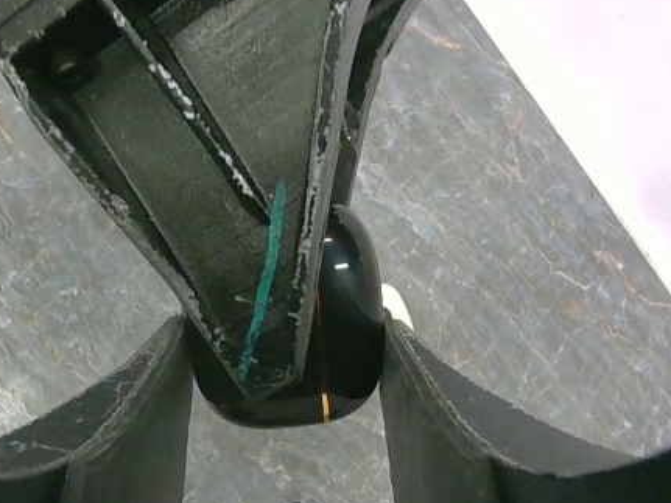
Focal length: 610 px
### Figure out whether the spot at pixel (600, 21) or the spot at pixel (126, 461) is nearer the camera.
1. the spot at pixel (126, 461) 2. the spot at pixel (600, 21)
1. the spot at pixel (126, 461)

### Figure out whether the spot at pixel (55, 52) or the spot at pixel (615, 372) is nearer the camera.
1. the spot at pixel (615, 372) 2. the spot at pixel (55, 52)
2. the spot at pixel (55, 52)

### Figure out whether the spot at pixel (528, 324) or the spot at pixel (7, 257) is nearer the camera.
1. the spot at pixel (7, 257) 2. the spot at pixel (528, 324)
1. the spot at pixel (7, 257)

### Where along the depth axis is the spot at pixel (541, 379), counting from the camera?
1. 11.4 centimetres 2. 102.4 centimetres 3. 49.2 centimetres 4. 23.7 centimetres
3. 49.2 centimetres

